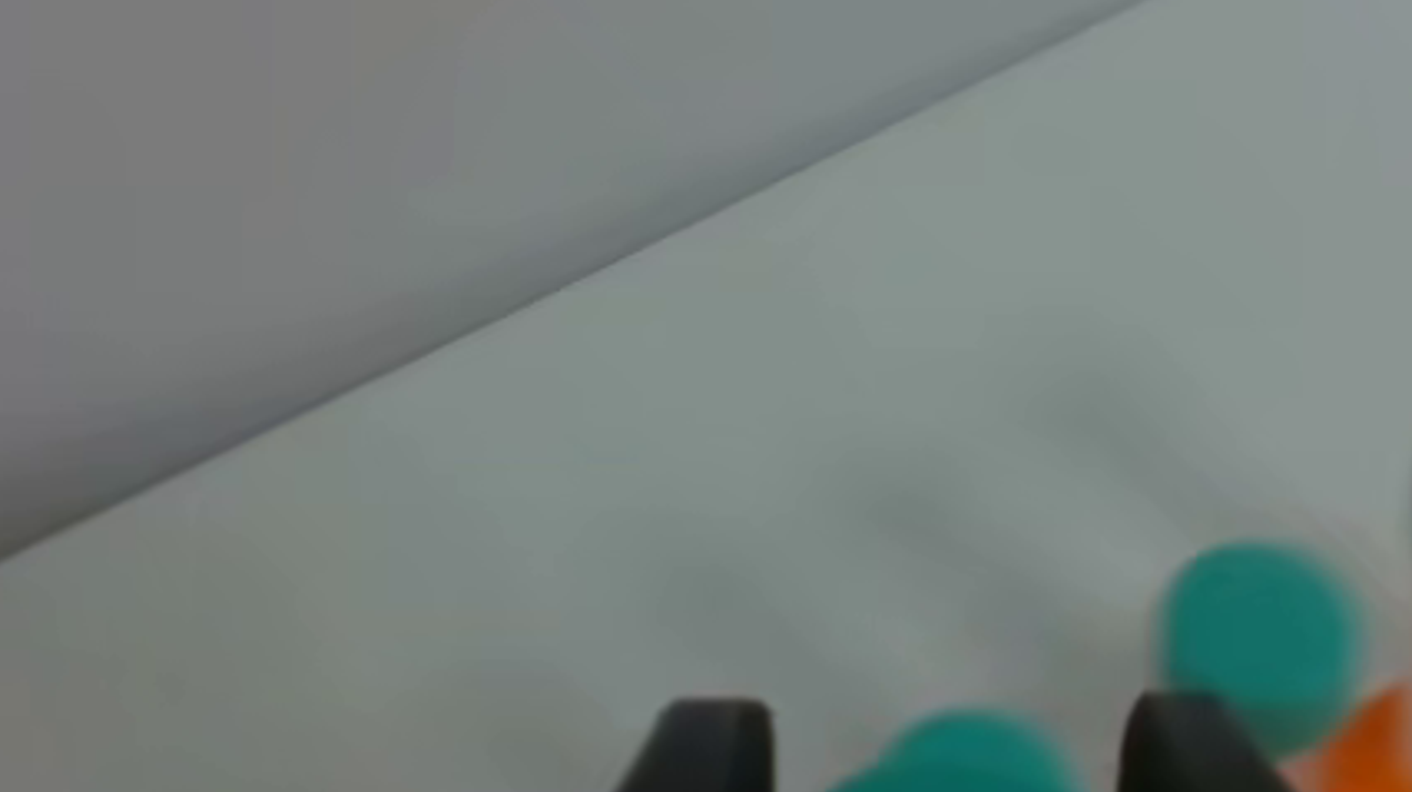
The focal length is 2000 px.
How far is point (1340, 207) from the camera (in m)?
0.409
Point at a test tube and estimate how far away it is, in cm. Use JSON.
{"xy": [1257, 624], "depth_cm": 21.0}
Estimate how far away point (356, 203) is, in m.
0.385
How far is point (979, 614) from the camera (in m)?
0.345
